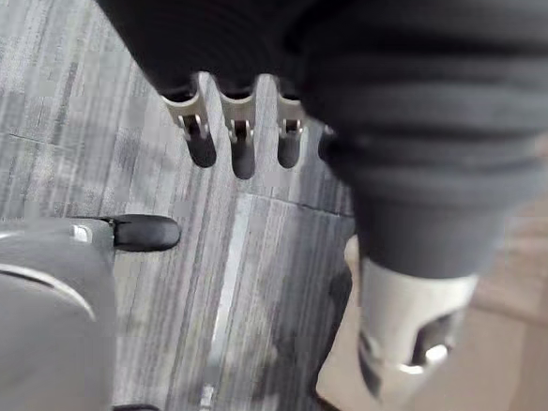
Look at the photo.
Checking the spot at pixel (x=75, y=376) against the spot at pixel (x=225, y=377), the one with less depth is the spot at pixel (x=75, y=376).
Checking the spot at pixel (x=98, y=408) against the spot at pixel (x=123, y=93), the one with less depth is the spot at pixel (x=98, y=408).
Along the camera's viewing axis, the spot at pixel (x=251, y=360) is 585 mm out.
From the lens, the spot at pixel (x=294, y=237) is about 634 mm away.
Taking depth into account, the spot at pixel (x=123, y=93) and the spot at pixel (x=225, y=377) are 580 mm apart.
Looking through the camera, the spot at pixel (x=205, y=256) is about 564 mm away.
